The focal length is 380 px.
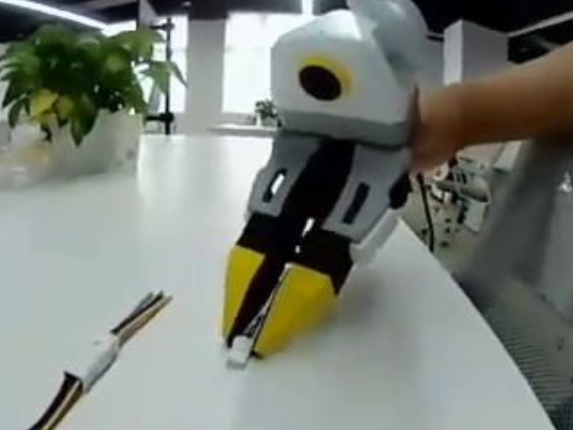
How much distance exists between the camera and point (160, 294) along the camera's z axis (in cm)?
22.5

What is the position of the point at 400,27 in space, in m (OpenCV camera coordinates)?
(0.060, -0.098, 0.174)

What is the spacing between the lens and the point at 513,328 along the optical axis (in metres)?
0.235

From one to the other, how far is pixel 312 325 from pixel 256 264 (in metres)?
0.054

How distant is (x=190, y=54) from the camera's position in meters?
5.284

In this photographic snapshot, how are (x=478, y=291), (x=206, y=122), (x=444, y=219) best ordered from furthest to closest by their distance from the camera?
1. (x=206, y=122)
2. (x=444, y=219)
3. (x=478, y=291)

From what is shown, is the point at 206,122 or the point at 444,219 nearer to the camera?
the point at 444,219

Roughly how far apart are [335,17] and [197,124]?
560.3 cm

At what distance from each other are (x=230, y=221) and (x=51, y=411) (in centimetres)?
29.4

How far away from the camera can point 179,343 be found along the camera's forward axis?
0.180m

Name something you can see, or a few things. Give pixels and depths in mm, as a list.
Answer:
- potted green plant (85, 88): 606 mm

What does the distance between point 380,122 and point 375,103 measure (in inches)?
0.51

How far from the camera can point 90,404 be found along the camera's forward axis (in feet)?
0.416

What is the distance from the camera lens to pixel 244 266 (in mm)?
192

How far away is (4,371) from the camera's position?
5.19 inches

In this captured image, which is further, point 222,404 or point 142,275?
point 142,275

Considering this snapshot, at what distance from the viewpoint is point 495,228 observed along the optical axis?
288 millimetres

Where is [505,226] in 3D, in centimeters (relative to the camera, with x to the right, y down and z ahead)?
(18.2, 0.3, 27.7)
